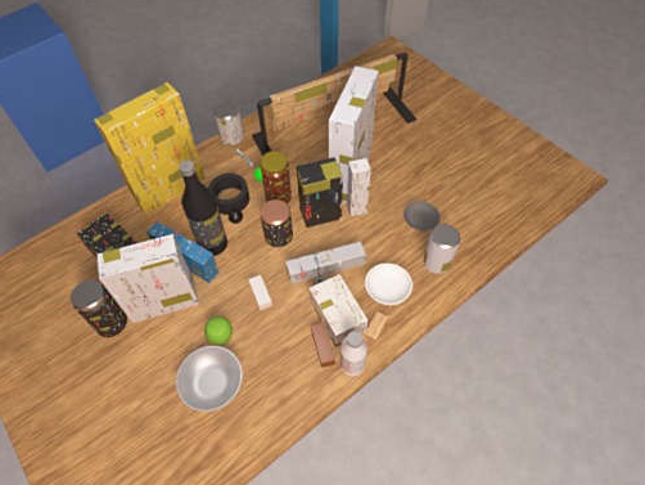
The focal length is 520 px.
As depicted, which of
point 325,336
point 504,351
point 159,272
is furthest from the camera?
point 504,351

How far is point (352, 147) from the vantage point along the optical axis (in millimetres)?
1198

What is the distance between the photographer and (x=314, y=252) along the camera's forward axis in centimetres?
130.0

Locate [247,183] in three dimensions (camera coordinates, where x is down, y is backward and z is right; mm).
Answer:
(-164, -1424, -208)

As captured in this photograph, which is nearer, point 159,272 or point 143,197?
point 159,272

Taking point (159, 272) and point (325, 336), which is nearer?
point (159, 272)

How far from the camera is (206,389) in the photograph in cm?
111.2

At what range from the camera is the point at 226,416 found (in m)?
1.085

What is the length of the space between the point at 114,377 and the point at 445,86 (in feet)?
4.094

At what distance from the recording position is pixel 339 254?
1.245 m

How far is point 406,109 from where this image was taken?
1.553m

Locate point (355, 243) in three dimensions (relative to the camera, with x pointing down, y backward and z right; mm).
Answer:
(3, -1260, 79)

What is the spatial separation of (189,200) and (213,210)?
6.7 centimetres

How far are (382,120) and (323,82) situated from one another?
0.872 feet

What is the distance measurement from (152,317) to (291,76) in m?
1.985

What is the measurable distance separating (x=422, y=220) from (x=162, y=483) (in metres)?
0.844

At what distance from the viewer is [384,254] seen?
51.00 inches

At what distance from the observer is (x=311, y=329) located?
1164 mm

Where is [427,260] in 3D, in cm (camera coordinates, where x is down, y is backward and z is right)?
(4.2, -124.5, 24.8)

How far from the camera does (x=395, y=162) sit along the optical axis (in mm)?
1457

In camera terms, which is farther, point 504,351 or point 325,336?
point 504,351

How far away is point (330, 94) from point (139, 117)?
51.6 centimetres

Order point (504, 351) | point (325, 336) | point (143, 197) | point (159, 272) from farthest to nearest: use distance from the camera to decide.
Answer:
1. point (504, 351)
2. point (143, 197)
3. point (325, 336)
4. point (159, 272)
